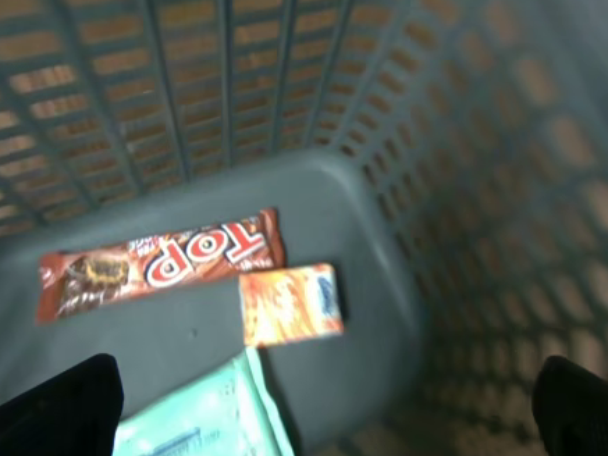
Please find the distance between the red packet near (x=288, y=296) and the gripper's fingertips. Roughly 26 cm
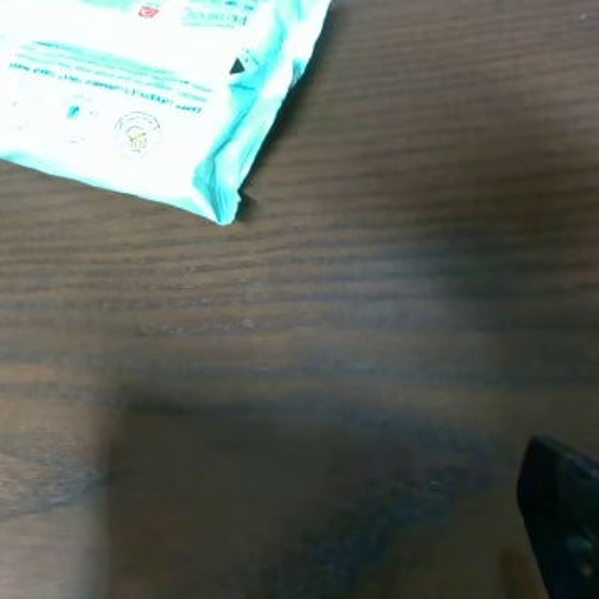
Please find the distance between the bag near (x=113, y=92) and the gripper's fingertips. Roughly 11 cm
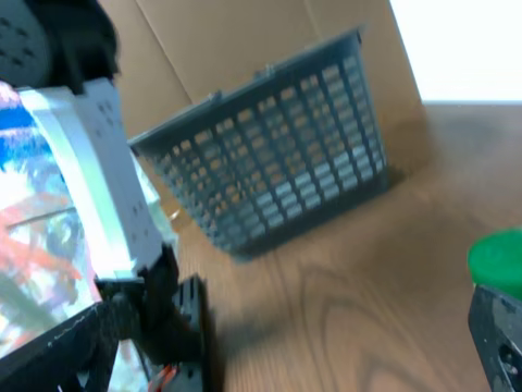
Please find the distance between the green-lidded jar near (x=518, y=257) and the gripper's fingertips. Roughly 25 cm
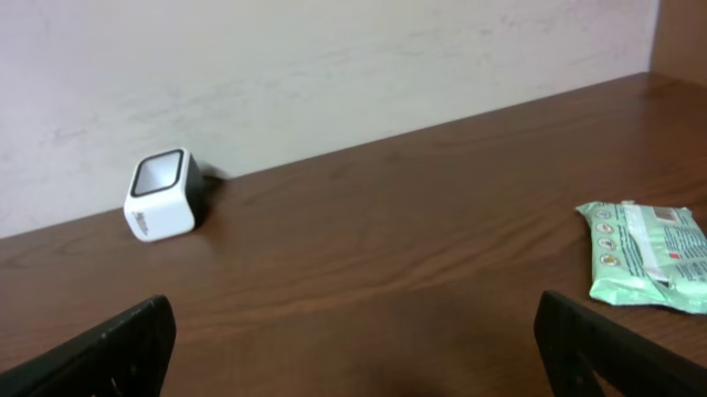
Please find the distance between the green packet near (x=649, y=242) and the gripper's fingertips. Roughly 29 cm
